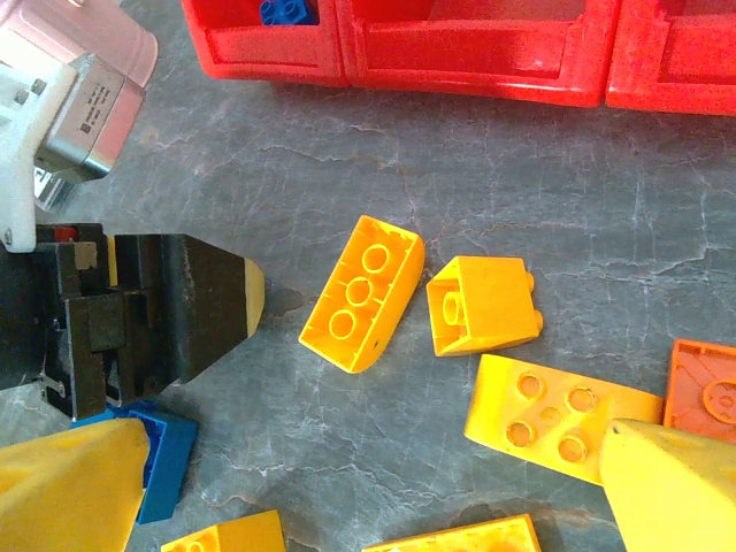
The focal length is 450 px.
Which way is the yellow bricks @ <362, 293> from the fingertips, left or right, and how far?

left: 5 millimetres

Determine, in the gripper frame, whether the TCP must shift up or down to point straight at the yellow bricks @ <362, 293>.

down

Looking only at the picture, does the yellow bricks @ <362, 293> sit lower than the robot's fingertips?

no

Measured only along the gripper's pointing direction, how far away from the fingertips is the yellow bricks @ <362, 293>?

~107 millimetres

